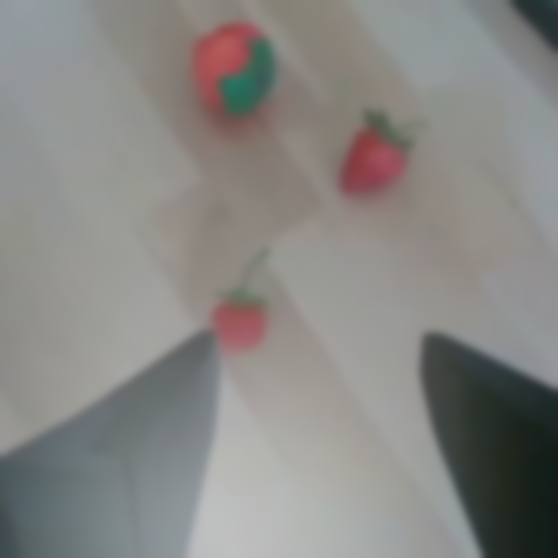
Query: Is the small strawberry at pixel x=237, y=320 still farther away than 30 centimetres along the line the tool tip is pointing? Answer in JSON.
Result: {"value": false}
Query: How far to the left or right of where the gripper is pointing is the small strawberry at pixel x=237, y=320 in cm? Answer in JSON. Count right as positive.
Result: {"right_cm": -3.1}
